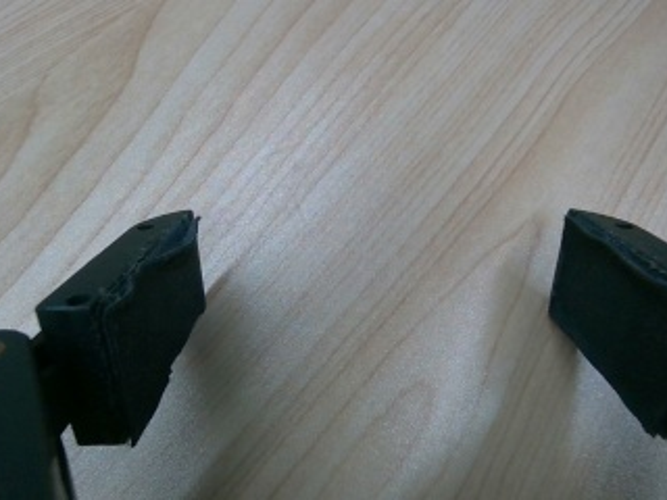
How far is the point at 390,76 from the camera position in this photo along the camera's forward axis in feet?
0.422

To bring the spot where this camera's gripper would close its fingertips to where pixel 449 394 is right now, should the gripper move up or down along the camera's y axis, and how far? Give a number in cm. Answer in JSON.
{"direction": "down", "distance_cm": 2.8}

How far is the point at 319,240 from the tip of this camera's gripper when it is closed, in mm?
18

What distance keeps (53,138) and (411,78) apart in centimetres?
9.9

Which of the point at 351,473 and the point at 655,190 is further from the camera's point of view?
the point at 655,190

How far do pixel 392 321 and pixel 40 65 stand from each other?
0.405 feet

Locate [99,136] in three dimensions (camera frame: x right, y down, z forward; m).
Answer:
(-0.062, -0.030, 0.121)

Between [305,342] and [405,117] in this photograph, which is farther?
[405,117]

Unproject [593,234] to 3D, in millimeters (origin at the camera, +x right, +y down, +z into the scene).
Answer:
(45, -3, 76)

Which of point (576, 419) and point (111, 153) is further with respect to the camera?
point (111, 153)

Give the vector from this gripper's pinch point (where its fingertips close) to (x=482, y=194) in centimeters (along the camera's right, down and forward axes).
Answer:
(2.4, -1.6, 0.1)

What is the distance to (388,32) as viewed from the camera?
0.445 feet

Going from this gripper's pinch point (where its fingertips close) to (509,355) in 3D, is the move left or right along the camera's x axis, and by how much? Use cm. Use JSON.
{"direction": "right", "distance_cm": 2.4}

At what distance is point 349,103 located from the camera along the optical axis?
12.5 cm

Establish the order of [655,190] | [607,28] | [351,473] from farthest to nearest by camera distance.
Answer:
[607,28], [655,190], [351,473]

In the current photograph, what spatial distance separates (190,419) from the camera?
9.2 cm

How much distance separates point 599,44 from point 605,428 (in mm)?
110

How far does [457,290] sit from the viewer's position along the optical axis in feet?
0.335

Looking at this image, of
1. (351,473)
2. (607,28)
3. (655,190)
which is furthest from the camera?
(607,28)

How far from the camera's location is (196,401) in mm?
94

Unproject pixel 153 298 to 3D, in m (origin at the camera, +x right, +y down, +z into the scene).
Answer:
(-0.029, 0.008, 0.073)

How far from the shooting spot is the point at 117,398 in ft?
0.213

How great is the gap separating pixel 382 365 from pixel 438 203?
0.139 feet

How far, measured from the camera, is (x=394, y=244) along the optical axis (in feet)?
0.352

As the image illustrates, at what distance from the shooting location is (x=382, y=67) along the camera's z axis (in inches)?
5.11

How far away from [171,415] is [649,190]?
12.5 centimetres

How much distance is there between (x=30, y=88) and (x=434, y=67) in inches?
4.50
